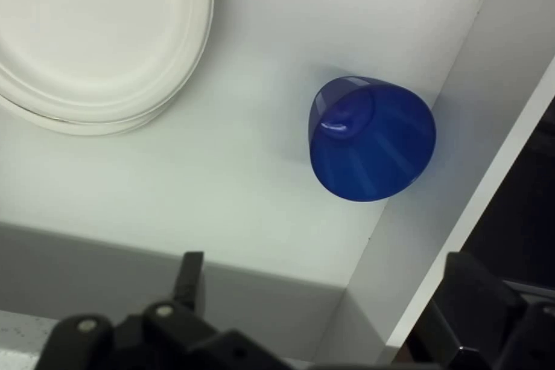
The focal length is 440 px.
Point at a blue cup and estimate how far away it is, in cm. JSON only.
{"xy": [371, 139], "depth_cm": 33.6}
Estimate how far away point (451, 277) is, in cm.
15.3
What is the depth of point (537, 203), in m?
0.696
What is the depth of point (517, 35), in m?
0.262
